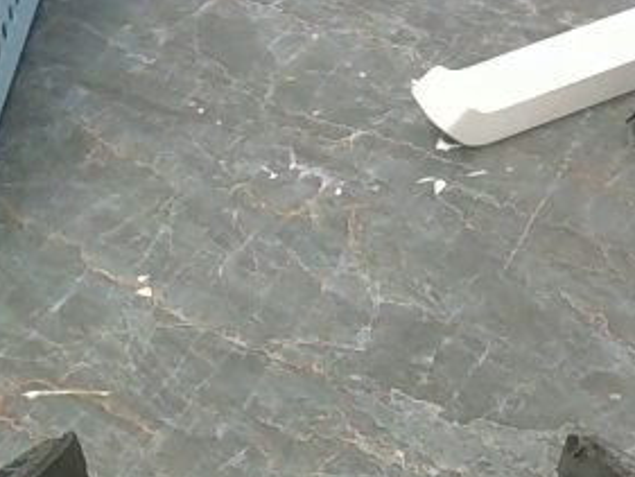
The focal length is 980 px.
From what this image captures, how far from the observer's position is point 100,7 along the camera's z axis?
0.540m

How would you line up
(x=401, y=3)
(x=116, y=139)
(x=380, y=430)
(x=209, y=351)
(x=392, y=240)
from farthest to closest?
(x=401, y=3) > (x=116, y=139) > (x=392, y=240) > (x=209, y=351) > (x=380, y=430)

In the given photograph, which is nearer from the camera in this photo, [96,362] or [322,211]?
[96,362]

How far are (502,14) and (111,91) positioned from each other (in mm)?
194

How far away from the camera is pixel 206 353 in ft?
1.211

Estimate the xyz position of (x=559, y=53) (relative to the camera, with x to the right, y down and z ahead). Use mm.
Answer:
(104, -79, 429)

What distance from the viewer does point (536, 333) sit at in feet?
1.166

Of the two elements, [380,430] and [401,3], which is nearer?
[380,430]

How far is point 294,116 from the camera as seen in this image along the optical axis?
0.457 meters

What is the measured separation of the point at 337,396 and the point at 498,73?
16.3 centimetres

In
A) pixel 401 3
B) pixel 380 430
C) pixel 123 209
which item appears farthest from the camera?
pixel 401 3

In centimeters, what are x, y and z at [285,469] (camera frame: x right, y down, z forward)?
(-1.1, 7.9, 33.0)

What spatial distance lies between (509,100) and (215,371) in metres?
0.168

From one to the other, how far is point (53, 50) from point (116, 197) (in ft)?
0.408

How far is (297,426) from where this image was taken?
34.1cm

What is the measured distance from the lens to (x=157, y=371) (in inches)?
14.43

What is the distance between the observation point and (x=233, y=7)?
20.62 inches

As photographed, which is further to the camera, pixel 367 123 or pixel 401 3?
pixel 401 3

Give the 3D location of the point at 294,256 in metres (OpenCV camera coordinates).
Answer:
(-0.009, 0.008, 0.397)

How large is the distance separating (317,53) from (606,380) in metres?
0.229

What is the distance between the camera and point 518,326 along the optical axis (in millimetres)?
359

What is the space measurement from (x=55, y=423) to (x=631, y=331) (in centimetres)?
21.3

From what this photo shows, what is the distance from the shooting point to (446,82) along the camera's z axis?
16.41 inches
